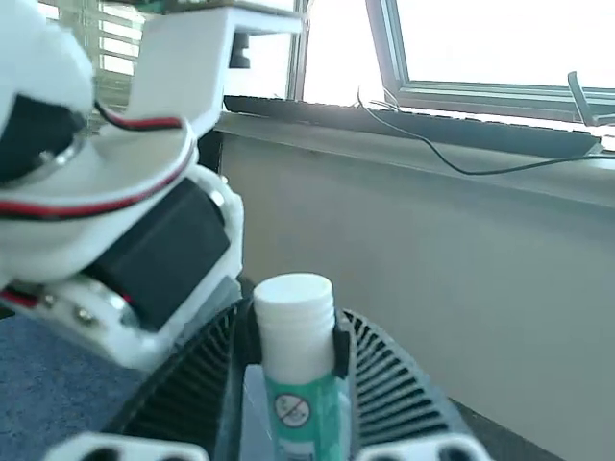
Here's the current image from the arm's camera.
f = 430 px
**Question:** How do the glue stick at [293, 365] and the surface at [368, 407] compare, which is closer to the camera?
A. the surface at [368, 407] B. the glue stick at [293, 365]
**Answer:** A

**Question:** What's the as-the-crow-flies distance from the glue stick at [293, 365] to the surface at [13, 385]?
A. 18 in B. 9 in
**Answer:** A

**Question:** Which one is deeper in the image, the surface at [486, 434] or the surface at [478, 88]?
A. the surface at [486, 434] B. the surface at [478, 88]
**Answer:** B

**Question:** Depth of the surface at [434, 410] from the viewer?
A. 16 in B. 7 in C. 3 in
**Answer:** C

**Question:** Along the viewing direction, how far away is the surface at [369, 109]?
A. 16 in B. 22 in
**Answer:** A

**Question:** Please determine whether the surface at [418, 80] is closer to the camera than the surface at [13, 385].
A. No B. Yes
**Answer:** A

